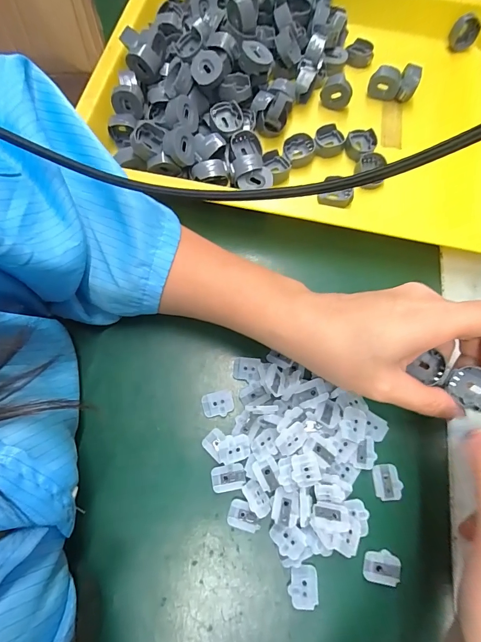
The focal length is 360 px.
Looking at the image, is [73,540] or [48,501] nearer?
[48,501]

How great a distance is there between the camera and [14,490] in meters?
0.157

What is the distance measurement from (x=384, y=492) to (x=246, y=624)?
0.113 m

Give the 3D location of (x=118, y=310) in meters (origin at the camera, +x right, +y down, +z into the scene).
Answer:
(-0.084, -0.007, 0.245)

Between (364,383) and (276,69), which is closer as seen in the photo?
(364,383)

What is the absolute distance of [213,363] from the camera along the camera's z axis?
0.258 meters

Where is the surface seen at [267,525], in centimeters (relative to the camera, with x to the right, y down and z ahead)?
(1.7, 12.7, 22.1)

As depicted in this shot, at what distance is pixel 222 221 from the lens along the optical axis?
305 mm

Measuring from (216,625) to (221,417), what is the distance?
0.385 ft

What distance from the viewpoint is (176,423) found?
243 mm

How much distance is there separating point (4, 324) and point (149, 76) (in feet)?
0.843

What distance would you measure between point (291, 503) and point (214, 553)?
0.057 metres

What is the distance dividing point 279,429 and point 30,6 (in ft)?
3.600

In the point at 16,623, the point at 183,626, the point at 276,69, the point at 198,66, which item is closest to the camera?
the point at 16,623

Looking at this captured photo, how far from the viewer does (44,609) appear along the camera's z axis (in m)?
0.168

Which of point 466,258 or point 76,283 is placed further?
point 466,258

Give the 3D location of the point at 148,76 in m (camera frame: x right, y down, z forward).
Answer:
(-0.081, -0.215, 0.314)

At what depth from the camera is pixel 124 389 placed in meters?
0.250

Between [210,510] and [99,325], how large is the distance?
148mm

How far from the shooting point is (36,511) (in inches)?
6.27

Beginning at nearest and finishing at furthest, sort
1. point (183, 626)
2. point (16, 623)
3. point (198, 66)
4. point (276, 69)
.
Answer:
point (16, 623)
point (183, 626)
point (198, 66)
point (276, 69)

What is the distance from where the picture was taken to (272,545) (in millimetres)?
219

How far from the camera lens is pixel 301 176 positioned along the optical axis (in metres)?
0.323
